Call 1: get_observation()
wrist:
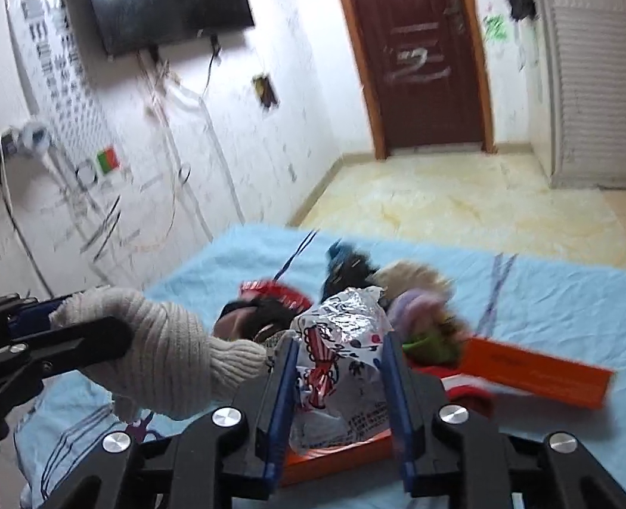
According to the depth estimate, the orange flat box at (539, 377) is 16 cm from the camera.
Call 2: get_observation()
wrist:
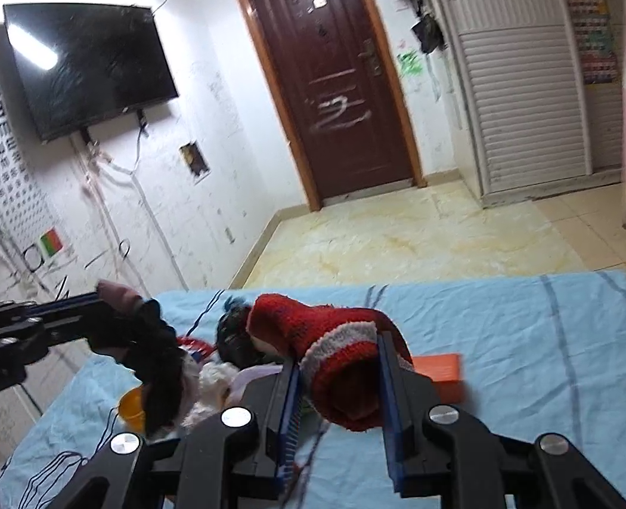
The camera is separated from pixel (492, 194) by 195 cm.
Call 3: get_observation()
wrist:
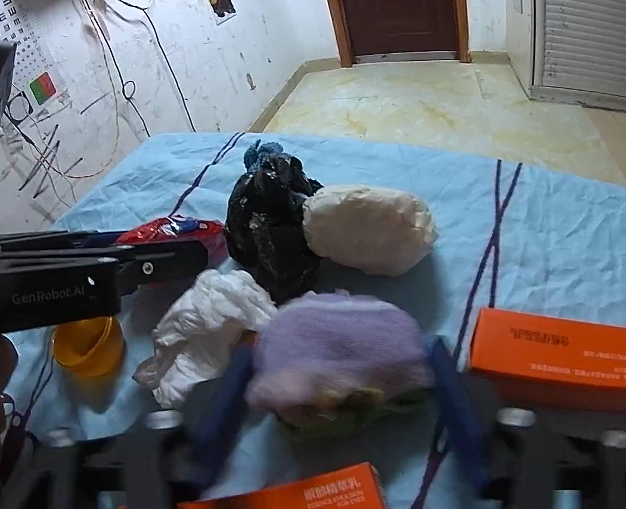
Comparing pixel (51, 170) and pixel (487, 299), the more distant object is pixel (51, 170).
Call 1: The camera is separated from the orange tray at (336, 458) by 17 cm.
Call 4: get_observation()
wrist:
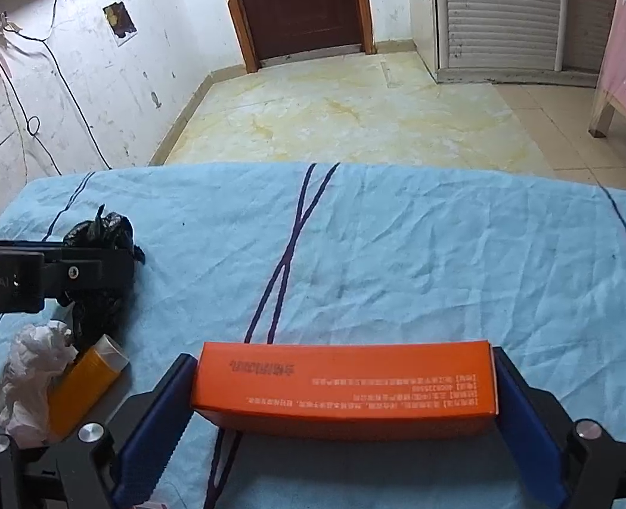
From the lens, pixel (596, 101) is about 120 cm away.
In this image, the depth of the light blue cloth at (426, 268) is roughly 15 cm.
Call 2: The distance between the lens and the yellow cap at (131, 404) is 29 cm.
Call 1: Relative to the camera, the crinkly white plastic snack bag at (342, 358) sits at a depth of 11 cm.
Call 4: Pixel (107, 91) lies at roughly 129 cm from the camera.
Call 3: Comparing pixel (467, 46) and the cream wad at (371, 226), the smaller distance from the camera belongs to the cream wad at (371, 226).
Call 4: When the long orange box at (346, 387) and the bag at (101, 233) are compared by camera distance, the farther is the bag.
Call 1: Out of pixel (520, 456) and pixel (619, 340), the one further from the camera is pixel (619, 340).
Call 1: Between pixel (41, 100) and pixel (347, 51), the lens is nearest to pixel (41, 100).
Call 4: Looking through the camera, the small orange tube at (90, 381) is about 13 cm away.
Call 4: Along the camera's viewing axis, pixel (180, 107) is 196 cm out.
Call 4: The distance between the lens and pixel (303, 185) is 19 cm.
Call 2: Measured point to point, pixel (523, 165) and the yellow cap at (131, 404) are 219 cm apart.
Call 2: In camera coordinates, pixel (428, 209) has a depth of 226 cm.
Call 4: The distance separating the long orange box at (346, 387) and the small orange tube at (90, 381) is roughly 11 cm.
